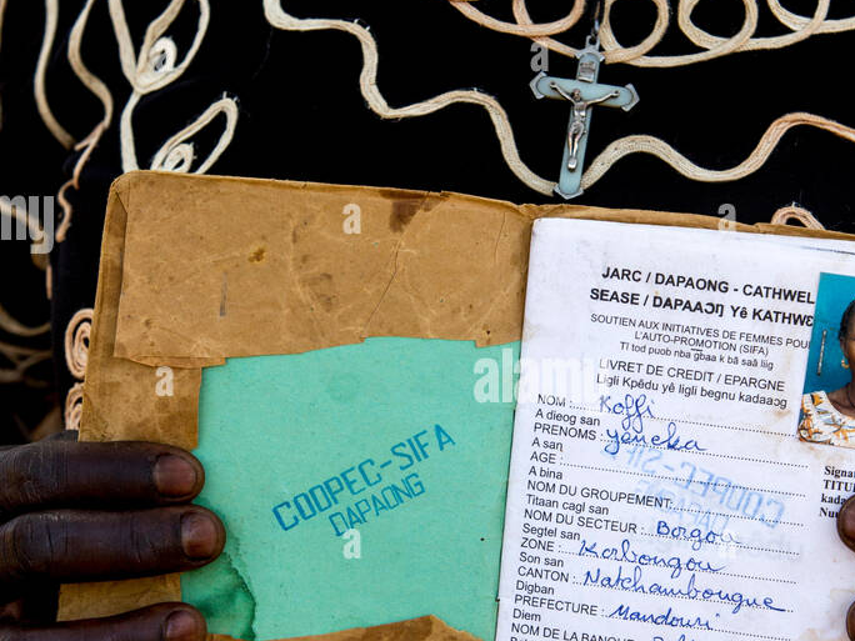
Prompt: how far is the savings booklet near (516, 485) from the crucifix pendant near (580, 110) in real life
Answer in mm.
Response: 97mm

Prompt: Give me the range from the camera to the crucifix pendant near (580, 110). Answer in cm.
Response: 52.4cm

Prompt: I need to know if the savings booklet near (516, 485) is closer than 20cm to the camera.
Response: no

